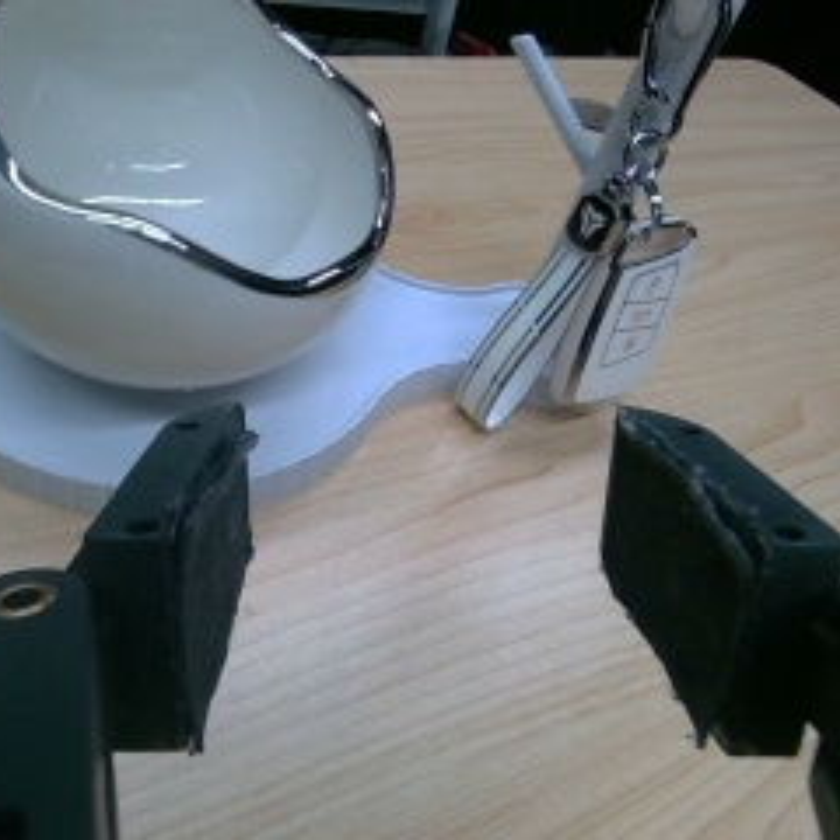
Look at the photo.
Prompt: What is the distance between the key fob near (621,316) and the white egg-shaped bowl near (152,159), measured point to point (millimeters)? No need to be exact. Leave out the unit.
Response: 170

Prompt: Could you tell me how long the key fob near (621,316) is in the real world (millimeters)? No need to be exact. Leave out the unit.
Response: 69

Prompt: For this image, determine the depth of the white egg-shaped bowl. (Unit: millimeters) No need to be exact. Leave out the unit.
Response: 264

